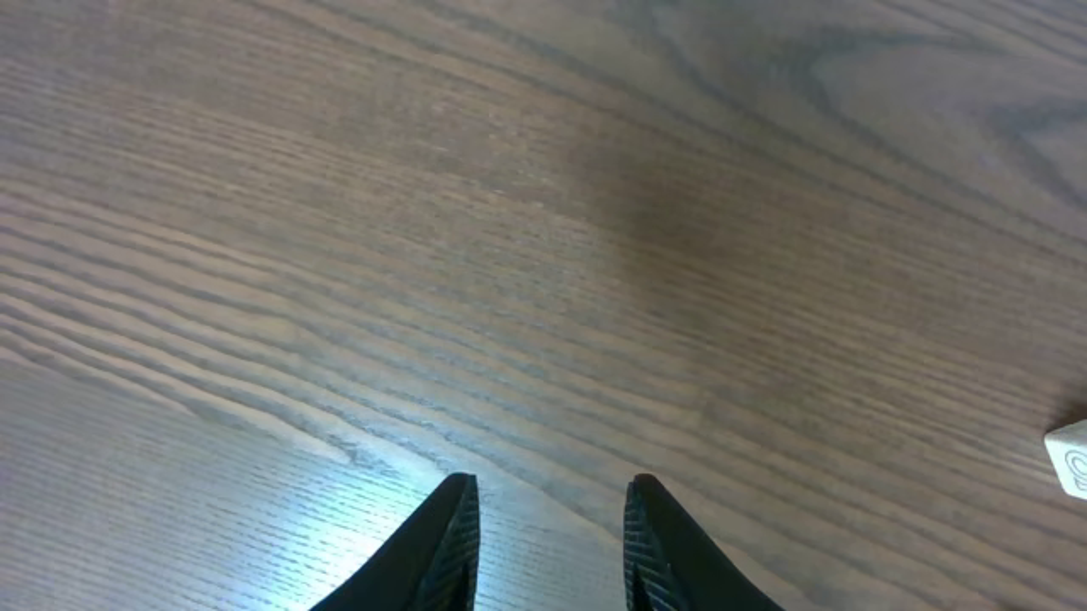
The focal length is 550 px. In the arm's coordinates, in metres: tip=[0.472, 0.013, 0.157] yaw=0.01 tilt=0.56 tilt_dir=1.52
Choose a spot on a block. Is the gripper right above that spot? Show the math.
Block: at (1058, 440)
Spot straight below the gripper: (532, 414)
Gap right in the picture: about 0.245 m
Gap up in the picture: about -0.010 m
Picture right, in the arm's axes = (cos(yaw), sin(yaw)) = (cos(0.01), sin(0.01)) = (1.000, 0.010)
Picture up, in the arm's axes = (-sin(yaw), cos(yaw)) = (-0.010, 1.000)
Move = gap right * picture right + gap up * picture up = 0.245 * (1.000, 0.010) + (-0.010) * (-0.010, 1.000) = (0.245, -0.008) m
Target = tip + move = (0.472, 0.013) + (0.245, -0.008) = (0.717, 0.005) m
Distance to move = sqrt(0.245^2 + (-0.008)^2) = 0.245 m
Lined up (within 0.02 m)? 0.245 >= 0.02, so no
